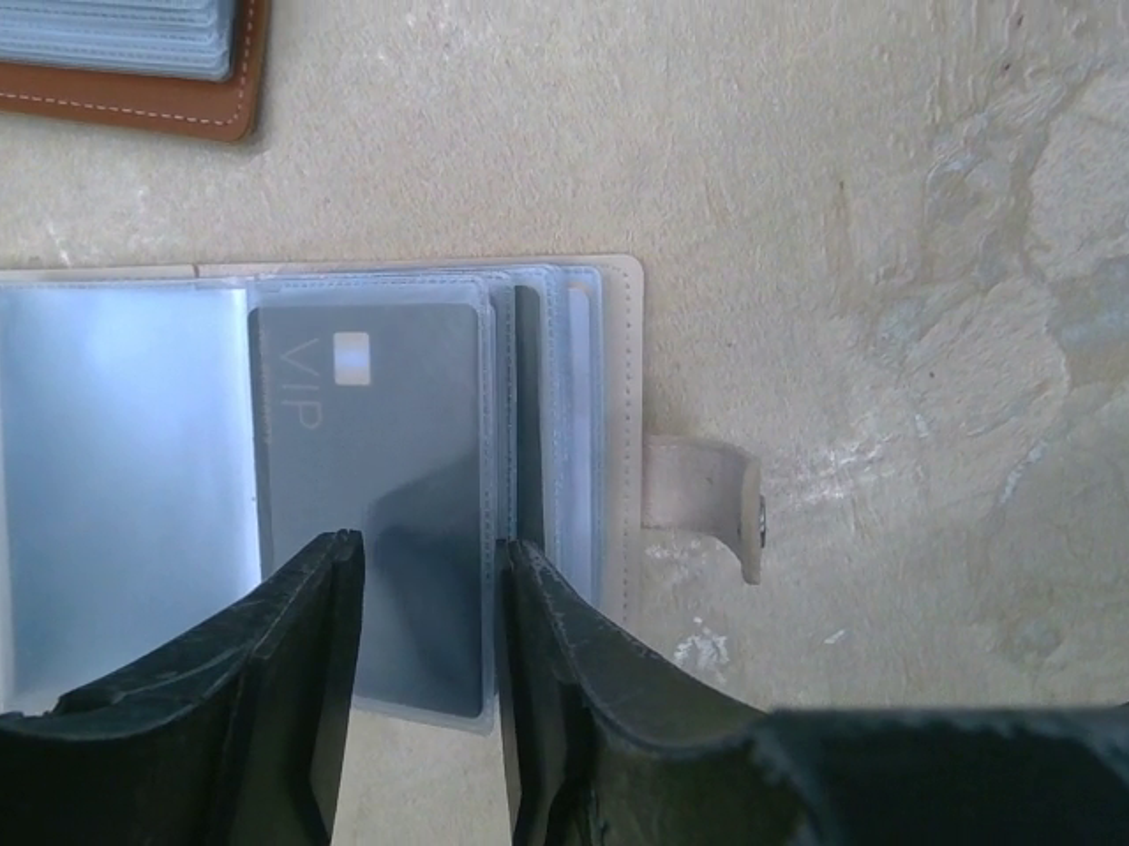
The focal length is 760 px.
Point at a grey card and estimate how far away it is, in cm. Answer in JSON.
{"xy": [387, 423], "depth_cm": 15.7}
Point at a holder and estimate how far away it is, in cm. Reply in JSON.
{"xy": [620, 355], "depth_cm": 17.2}
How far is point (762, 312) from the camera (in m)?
0.17
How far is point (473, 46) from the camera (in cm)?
16.8
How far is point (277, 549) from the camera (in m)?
0.17
